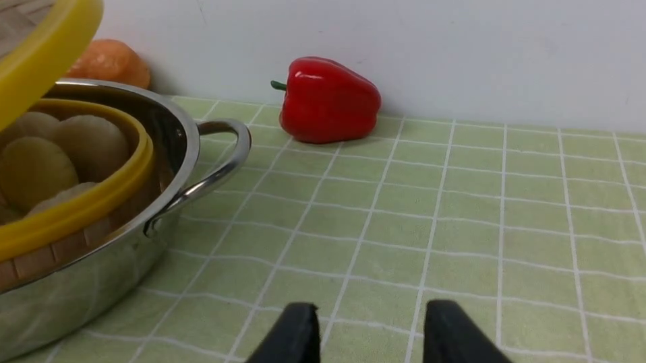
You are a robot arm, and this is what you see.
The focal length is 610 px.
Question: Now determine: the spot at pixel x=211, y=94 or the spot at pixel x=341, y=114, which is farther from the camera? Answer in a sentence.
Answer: The spot at pixel x=211, y=94 is farther.

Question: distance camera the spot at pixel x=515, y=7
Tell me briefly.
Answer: About 52.3 centimeters.

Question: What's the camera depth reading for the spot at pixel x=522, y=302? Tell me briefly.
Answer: Close to 37.3 centimeters.

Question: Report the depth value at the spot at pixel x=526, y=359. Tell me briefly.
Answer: Roughly 33.4 centimeters from the viewpoint.

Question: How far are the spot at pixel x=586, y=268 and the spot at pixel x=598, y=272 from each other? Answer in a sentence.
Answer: My estimate is 0.8 centimeters.

